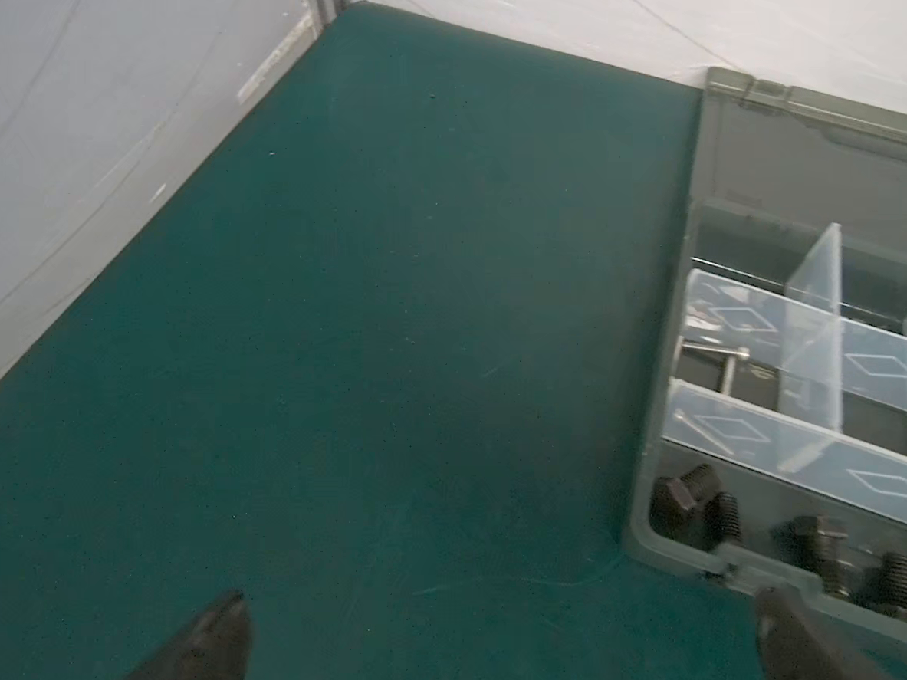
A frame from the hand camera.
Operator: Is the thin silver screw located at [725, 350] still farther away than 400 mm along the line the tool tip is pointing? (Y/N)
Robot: N
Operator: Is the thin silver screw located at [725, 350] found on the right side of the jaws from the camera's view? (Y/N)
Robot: Y
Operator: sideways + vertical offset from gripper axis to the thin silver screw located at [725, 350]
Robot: right: 134 mm; down: 56 mm
